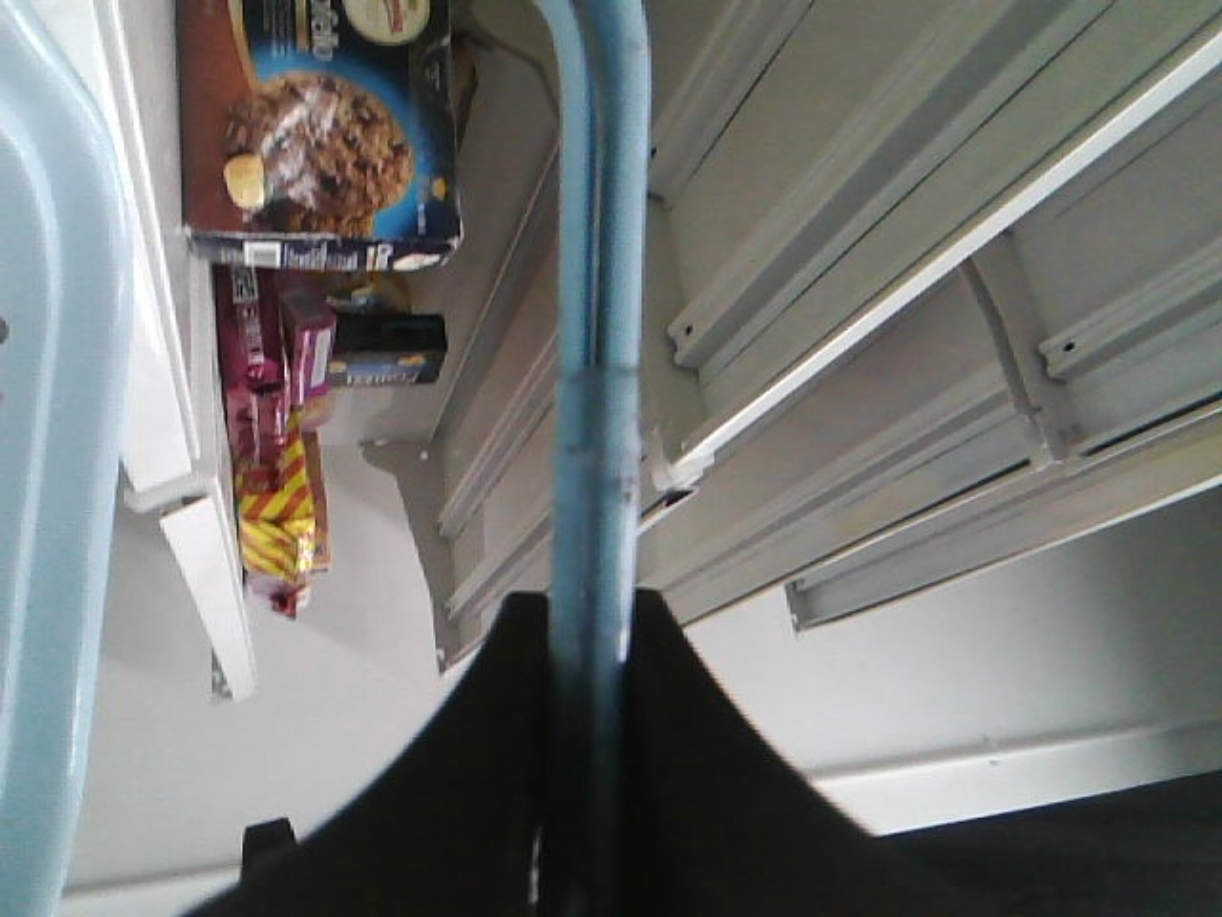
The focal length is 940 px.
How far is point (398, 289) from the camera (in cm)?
87.6
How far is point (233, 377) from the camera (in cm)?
63.0
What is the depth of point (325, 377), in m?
0.77
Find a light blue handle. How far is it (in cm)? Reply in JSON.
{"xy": [65, 247], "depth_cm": 21.5}
